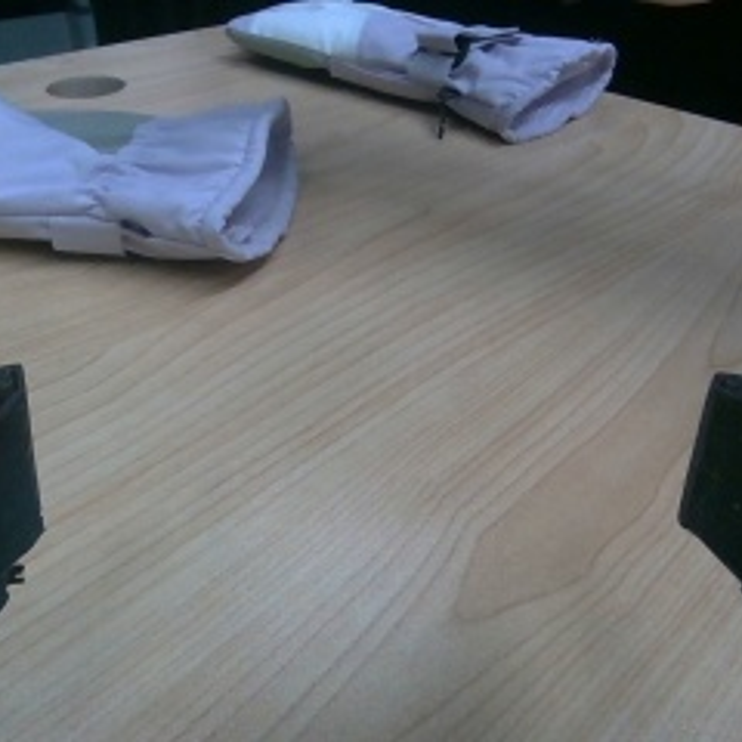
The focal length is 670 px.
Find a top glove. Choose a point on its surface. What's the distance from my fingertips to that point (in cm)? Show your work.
Where the fingertips would meet: at (357, 409), depth: about 11.2 cm
Top glove: at (520, 81), depth: about 34.5 cm
Forward = object depth - fingertip depth = 34.5 - 11.2 = 23.3 cm
Right of the fingertips: about 10.7 cm
Down from the fingertips: about -15.6 cm
Distance = sqrt(forward^2 + right^2 + down^2) = sqrt(23.3^2 + 10.7^2 + (-15.6)^2) = 30.0 cm
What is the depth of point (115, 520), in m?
0.157
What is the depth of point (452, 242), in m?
0.267
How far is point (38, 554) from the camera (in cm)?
14.9
